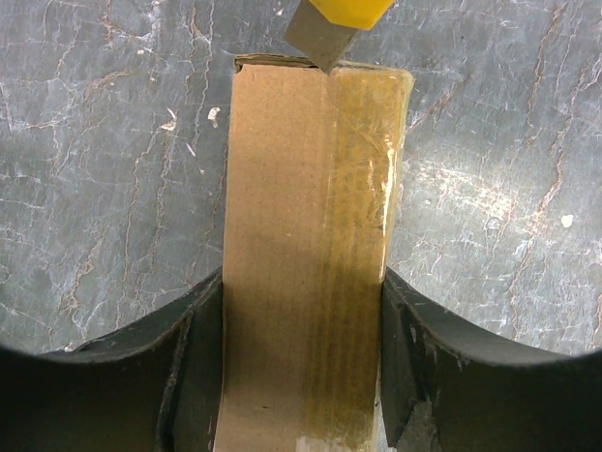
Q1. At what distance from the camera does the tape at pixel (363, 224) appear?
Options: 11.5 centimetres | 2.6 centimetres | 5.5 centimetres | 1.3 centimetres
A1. 11.5 centimetres

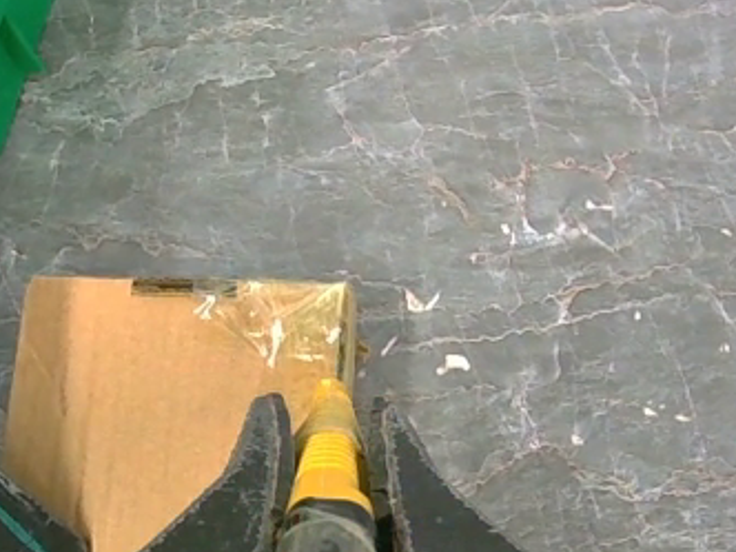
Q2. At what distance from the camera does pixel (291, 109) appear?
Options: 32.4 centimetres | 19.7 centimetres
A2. 32.4 centimetres

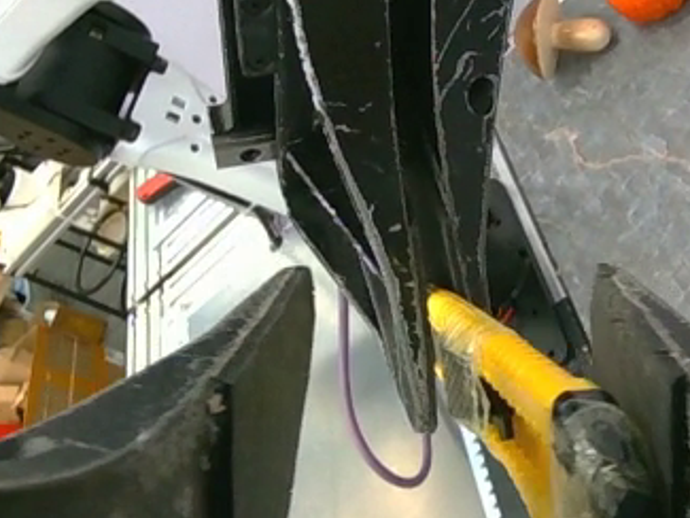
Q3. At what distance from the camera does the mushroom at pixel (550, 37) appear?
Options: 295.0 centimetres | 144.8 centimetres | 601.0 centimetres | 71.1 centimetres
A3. 71.1 centimetres

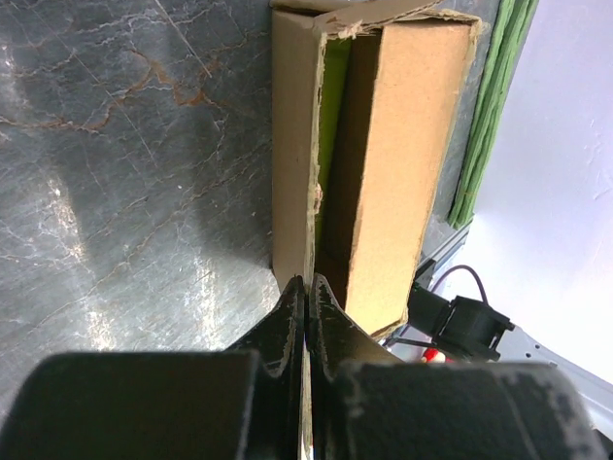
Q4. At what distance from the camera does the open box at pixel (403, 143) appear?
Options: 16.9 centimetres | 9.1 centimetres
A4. 16.9 centimetres

